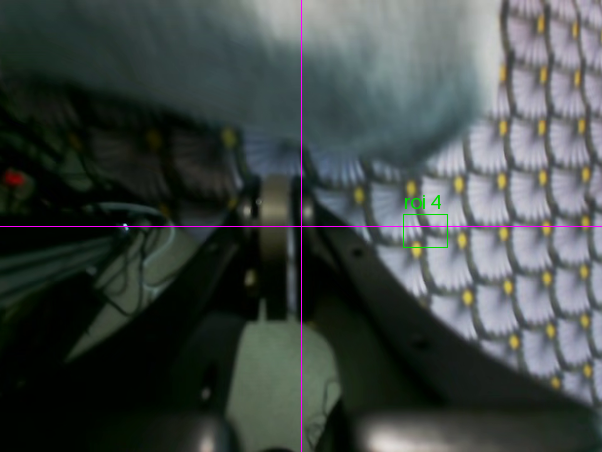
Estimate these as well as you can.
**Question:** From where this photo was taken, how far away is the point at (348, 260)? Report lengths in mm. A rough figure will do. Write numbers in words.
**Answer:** eighty millimetres

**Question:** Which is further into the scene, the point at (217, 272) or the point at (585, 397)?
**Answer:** the point at (585, 397)

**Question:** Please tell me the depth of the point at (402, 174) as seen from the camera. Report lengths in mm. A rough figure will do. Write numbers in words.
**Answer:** one hundred fifty-seven millimetres

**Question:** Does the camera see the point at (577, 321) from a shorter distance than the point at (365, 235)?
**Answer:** no

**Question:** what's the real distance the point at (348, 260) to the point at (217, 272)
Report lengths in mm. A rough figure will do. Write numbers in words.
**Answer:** thirty millimetres

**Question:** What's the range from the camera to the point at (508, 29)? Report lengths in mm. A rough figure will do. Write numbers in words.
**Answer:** one hundred seventy-six millimetres

